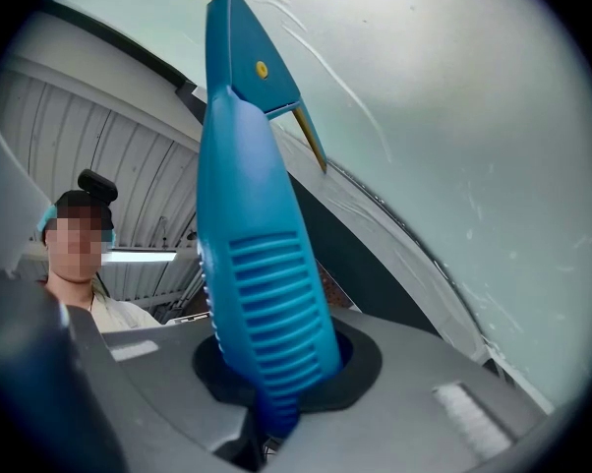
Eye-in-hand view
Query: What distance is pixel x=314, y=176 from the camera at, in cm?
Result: About 22.1cm from the camera.
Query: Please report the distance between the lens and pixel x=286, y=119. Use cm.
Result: Maybe 23.4cm.
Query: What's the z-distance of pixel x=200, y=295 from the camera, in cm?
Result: About 315.6cm from the camera.
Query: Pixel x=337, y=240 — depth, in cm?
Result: It's about 21.8cm away.
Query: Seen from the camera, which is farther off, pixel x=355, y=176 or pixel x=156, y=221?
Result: Pixel x=156, y=221 is the farther one.
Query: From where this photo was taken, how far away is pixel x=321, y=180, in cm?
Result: I'd say 21.6cm.
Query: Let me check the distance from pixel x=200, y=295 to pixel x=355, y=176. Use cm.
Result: I get 410.5cm.
